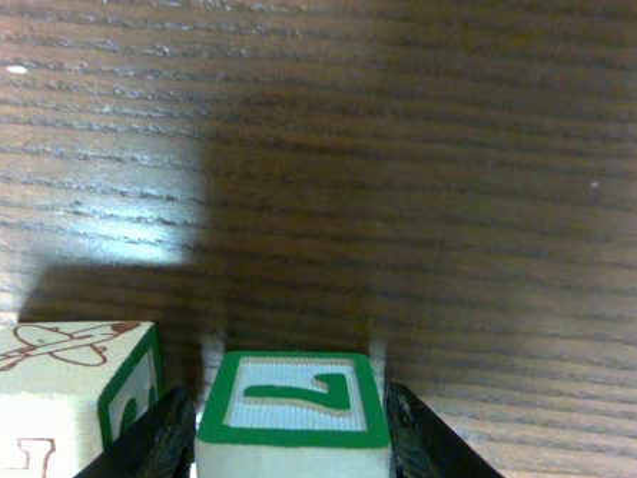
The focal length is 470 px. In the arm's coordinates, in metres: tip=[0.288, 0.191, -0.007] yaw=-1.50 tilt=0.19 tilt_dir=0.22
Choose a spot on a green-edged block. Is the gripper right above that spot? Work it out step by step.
Green-edged block: pixel (328, 395)
Going straight down, the gripper lands at: (279, 426)
Gap right in the picture ≈ 0.008 m
Gap up in the picture ≈ 0.014 m
Picture right, in the arm's axes = (cos(yaw), sin(yaw)) = (cos(-1.50), sin(-1.50)) = (0.071, -0.997)
Picture up, in the arm's axes = (-sin(yaw), cos(yaw)) = (0.997, 0.071)
Move = gap right × picture right + gap up × picture up = 0.008 × (0.071, -0.997) + 0.014 × (0.997, 0.071) = (0.015, -0.007) m
New position = tip + move = (0.288, 0.191) + (0.015, -0.007) = (0.303, 0.184) m
Distance to move = √(0.015² + (-0.007)²) = 0.017 m
Lined up (within 0.02 m)? 0.017 < 0.02, so yes
